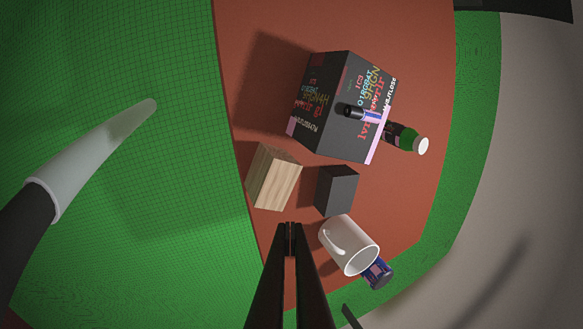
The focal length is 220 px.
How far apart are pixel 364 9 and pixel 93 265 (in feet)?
7.30

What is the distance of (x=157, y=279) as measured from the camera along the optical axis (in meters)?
1.41

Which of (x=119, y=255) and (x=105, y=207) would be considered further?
(x=119, y=255)

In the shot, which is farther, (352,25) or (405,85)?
(405,85)

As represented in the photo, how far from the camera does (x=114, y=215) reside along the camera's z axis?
3.580ft

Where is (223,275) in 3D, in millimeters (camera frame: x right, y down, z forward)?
(-582, 962, 1654)

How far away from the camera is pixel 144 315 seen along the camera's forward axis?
1.52 m

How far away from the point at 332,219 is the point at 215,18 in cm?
40.3

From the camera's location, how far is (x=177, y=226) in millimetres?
1312

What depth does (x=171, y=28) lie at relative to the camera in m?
0.85

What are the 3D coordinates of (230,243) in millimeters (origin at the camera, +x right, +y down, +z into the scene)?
(-463, 603, 1540)

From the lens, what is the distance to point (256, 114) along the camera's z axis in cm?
29.2

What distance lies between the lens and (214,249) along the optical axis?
4.943ft

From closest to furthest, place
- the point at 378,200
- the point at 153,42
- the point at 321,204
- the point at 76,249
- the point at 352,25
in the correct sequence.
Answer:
the point at 352,25, the point at 321,204, the point at 378,200, the point at 153,42, the point at 76,249

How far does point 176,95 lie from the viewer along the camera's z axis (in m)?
1.01

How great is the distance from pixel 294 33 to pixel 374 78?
0.414 ft

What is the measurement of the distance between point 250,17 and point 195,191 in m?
1.23
